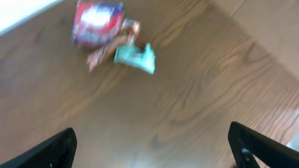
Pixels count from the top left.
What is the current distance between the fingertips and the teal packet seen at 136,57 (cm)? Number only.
33.9

